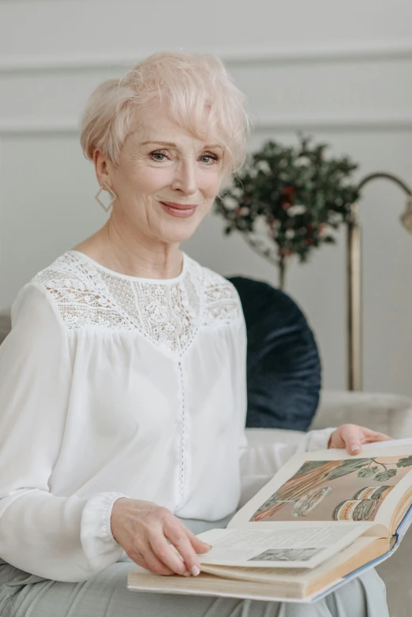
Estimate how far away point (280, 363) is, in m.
2.429
